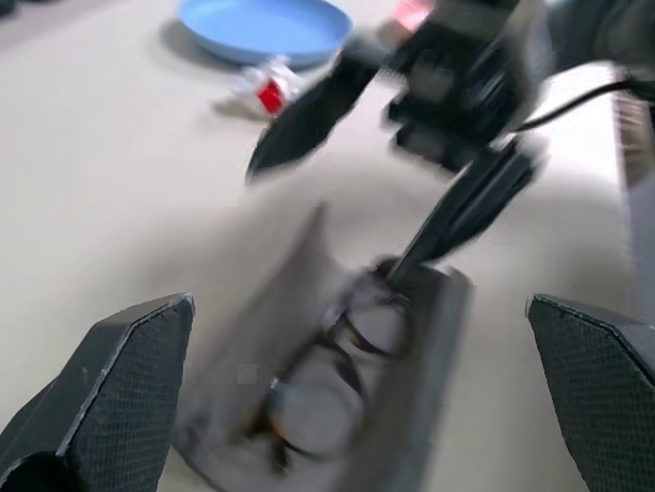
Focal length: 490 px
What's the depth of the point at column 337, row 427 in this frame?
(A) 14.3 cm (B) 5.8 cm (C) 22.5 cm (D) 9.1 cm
C
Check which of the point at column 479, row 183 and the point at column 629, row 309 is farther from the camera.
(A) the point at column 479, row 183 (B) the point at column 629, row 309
B
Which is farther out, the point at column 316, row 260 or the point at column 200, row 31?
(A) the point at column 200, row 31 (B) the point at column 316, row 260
A
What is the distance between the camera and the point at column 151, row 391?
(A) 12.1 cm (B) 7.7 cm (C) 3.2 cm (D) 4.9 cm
B
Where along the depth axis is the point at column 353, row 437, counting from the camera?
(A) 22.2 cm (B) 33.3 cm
A
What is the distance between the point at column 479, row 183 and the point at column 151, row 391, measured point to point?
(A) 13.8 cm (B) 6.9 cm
A
